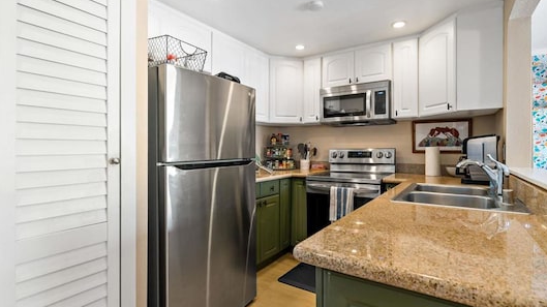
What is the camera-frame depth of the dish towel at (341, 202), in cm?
257.8
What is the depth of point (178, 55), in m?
1.913
